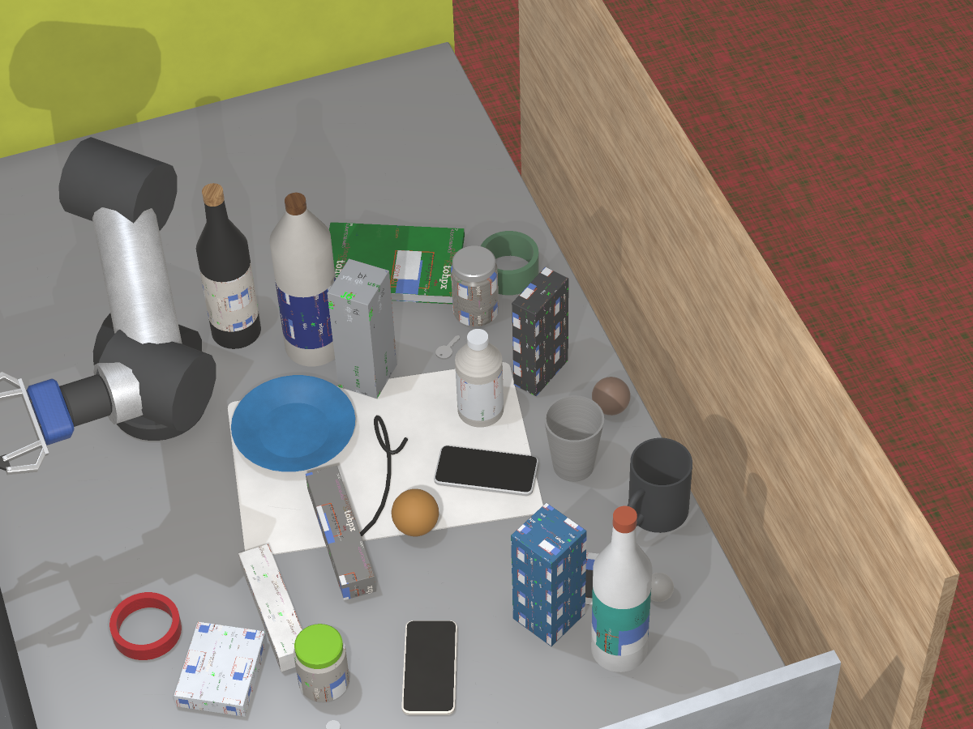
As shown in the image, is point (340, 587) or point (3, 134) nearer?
point (340, 587)

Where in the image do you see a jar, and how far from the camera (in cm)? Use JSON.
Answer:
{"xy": [474, 286], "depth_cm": 318.6}

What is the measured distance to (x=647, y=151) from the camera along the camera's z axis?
325.4 cm

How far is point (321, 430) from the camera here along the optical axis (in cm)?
312.9

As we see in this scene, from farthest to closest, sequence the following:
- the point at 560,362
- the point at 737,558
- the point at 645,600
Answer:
the point at 737,558
the point at 560,362
the point at 645,600

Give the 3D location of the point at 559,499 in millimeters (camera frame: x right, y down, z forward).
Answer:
(103, 192, 3045)

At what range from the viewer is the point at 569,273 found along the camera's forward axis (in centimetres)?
332.9

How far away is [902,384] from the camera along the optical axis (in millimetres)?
4069

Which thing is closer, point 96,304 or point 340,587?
point 340,587

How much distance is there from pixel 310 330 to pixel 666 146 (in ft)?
1.943

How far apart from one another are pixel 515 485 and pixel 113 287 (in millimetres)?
651

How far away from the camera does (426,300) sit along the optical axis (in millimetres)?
3293

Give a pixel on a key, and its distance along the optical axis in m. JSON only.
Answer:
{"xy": [447, 349], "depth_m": 3.229}

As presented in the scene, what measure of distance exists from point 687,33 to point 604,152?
1349mm

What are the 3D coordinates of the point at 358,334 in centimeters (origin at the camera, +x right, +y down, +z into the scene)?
(-18.4, -4.3, 307.1)

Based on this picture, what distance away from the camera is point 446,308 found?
10.788 feet

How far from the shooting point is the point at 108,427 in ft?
10.338

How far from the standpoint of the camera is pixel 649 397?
3.619 metres

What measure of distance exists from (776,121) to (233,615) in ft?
6.794
